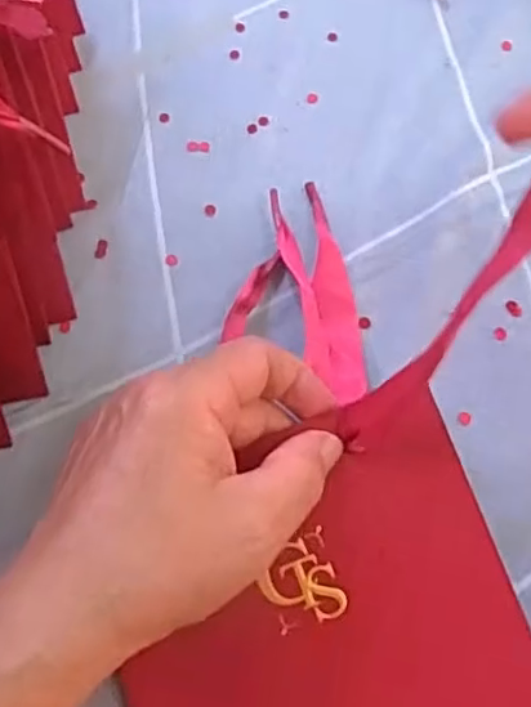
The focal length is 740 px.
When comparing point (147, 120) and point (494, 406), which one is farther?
point (147, 120)

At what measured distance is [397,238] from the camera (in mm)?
330

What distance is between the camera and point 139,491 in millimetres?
224

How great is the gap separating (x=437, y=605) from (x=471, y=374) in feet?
0.31

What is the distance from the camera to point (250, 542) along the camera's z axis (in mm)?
229

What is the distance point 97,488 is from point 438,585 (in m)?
0.13

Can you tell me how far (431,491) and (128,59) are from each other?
25.2 cm

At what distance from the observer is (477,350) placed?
12.64 inches

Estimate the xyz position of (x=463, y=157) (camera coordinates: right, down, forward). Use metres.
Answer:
(0.094, -0.095, 0.340)

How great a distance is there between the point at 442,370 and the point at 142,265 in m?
0.14

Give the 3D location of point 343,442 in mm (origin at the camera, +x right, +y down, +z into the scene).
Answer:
(28, 30, 273)

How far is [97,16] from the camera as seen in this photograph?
0.37 m

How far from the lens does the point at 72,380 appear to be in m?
0.32

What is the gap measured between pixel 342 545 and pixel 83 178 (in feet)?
0.65

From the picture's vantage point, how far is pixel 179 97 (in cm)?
35.4

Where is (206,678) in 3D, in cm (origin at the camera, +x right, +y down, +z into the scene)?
(-1.9, 10.7, 27.1)

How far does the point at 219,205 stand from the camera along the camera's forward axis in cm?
33.8

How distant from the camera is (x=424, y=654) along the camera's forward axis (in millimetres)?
274

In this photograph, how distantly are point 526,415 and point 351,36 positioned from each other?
0.672 feet

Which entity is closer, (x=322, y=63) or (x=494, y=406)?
(x=494, y=406)
